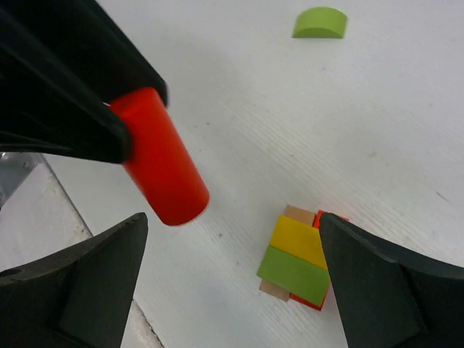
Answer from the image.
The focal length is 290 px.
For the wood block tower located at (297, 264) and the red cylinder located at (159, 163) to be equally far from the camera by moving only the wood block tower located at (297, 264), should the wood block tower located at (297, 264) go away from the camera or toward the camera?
Toward the camera
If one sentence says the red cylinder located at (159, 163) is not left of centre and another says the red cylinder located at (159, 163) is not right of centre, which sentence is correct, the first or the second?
The second
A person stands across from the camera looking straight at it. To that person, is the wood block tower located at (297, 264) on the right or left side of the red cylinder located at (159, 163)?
Left
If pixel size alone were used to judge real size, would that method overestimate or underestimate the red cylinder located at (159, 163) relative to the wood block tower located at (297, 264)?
Overestimate
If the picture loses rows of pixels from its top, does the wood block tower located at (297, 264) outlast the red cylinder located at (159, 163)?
Yes
